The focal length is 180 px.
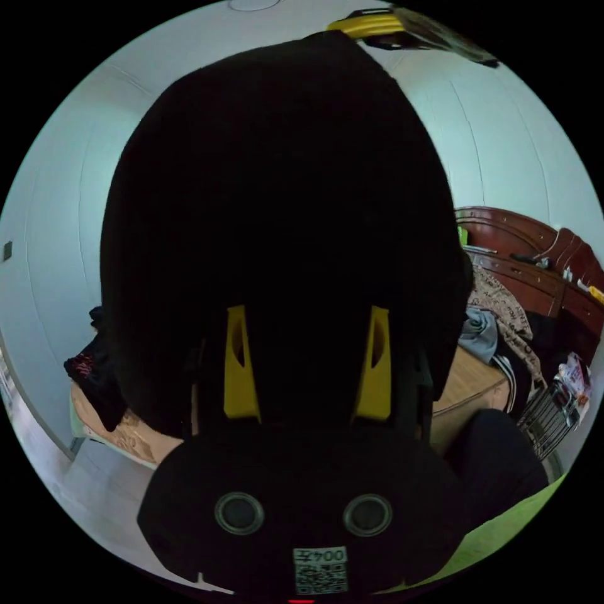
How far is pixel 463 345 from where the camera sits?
2.065 feet
